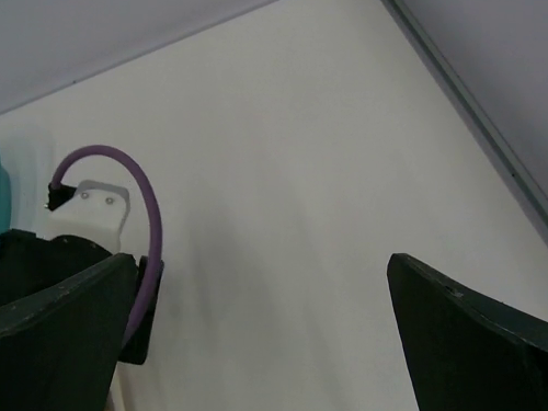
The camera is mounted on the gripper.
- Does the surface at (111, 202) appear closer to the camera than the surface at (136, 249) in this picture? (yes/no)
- yes
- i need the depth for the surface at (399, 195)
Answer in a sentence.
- It's 19.4 inches away.
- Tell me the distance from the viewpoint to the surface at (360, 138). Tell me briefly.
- Depth: 21.4 inches.
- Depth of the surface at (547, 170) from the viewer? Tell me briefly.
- 17.7 inches, roughly.
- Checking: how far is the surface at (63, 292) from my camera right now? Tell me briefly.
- Roughly 4.0 inches.
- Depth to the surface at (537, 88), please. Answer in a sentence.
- It's about 16.7 inches away.
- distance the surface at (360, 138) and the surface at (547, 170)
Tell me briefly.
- 8.2 inches or so.
